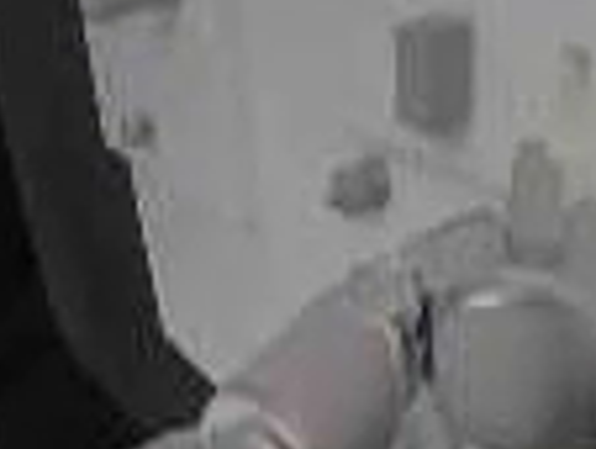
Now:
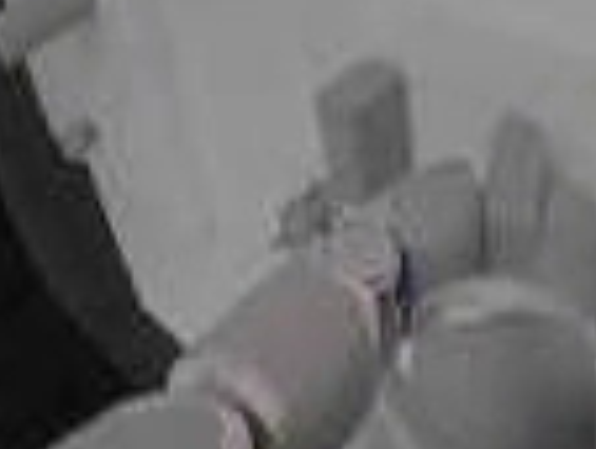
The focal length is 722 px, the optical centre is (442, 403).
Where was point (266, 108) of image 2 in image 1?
[331, 86]
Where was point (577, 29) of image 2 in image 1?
out of view
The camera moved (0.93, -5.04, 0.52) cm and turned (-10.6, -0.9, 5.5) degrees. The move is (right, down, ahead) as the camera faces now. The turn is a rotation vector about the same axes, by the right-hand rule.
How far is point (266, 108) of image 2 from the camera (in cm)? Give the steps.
Match in image 1: (331, 86)
Lens distortion: too large to triangulate
Estimated depth: about 20.4 cm
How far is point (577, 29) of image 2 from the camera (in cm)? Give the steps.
Match in image 1: out of view, so can't triangulate
Estimated depth: about 11.8 cm
